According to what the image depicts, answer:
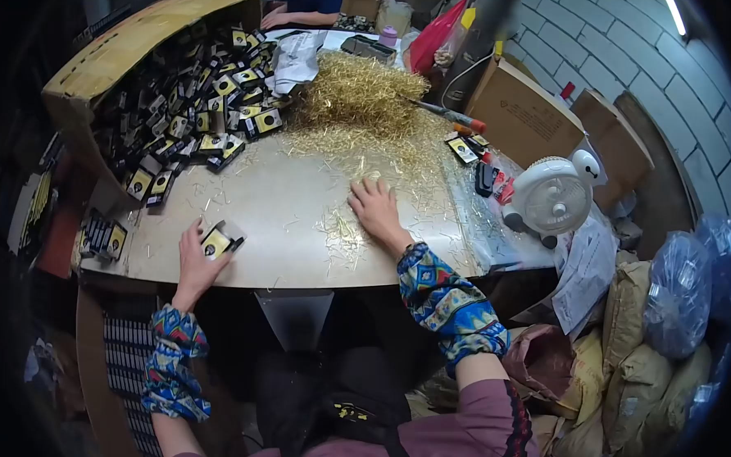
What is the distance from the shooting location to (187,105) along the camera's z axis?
1.496 feet

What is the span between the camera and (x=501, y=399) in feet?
0.674

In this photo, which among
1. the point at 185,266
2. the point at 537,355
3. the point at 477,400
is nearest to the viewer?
the point at 477,400

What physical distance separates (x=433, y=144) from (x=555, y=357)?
0.927 meters

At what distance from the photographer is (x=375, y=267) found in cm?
48.1

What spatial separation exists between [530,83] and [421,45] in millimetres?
353

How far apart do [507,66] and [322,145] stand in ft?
1.967

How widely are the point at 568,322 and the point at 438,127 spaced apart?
0.793 metres

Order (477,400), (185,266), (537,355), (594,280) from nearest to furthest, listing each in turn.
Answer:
(477,400), (185,266), (594,280), (537,355)

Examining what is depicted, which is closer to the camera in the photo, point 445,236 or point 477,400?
point 477,400

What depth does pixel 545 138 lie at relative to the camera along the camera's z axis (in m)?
0.608

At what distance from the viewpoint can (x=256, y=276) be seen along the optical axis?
419mm

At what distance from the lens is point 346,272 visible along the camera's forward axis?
1.520 ft

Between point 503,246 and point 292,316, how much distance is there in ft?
1.653

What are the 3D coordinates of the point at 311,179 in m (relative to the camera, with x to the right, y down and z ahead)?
(-0.119, -0.107, 0.539)

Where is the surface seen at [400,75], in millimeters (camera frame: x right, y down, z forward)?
(88, -394, 561)

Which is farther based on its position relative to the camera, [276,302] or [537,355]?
[537,355]

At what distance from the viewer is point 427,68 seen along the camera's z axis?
651mm

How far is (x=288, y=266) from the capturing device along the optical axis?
0.445 meters

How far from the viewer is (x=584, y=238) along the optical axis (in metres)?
0.631

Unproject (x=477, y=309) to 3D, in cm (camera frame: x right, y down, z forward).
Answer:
(17.3, 12.8, 35.2)

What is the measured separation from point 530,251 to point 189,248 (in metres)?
0.748

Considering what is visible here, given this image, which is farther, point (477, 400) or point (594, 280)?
point (594, 280)
